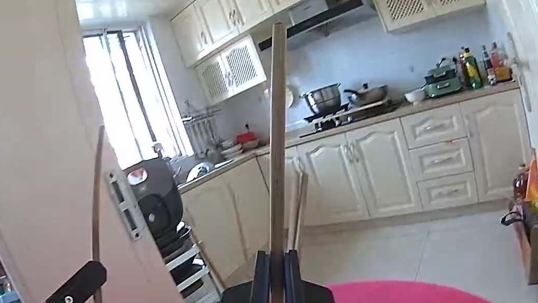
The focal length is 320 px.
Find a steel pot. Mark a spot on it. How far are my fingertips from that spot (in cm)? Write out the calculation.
Where the fingertips would meet: at (279, 267), depth ≈ 12.9 cm
Steel pot: at (324, 100), depth ≈ 236.9 cm
Forward = object depth - fingertip depth = 236.9 - 12.9 = 224.0 cm
Right of the fingertips ≈ 37.0 cm
Down from the fingertips ≈ -64.4 cm
Total distance = sqrt(forward^2 + right^2 + down^2) = sqrt(224.0^2 + 37.0^2 + (-64.4)^2) = 236.0 cm
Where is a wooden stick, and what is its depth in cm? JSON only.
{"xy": [279, 203], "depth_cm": 11.6}
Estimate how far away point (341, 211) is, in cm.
236.9
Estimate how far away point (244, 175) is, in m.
2.457
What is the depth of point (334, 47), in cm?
239.5
